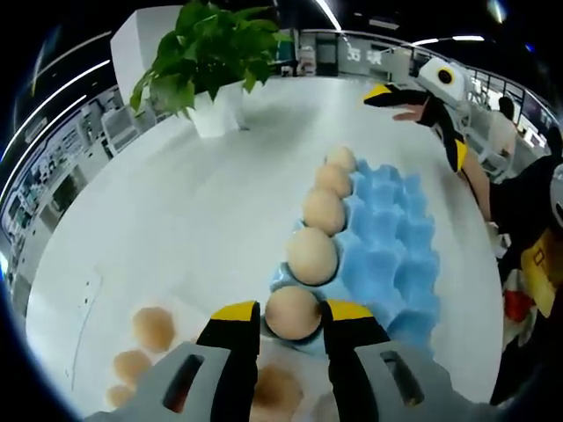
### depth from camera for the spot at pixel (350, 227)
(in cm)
Relative to the camera, the spot at pixel (350, 227) sits at a depth of 16.8 cm.

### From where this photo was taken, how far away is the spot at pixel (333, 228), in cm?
The camera is separated from the spot at pixel (333, 228) by 15.7 cm.

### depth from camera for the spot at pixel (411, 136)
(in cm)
The camera sees the spot at pixel (411, 136) at a depth of 38.1 cm.

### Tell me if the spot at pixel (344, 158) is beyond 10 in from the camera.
No

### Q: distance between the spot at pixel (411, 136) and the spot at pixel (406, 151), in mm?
The distance separating the spot at pixel (411, 136) and the spot at pixel (406, 151) is roughly 114 mm.

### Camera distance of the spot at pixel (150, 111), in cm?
The camera is separated from the spot at pixel (150, 111) by 176.1 cm.

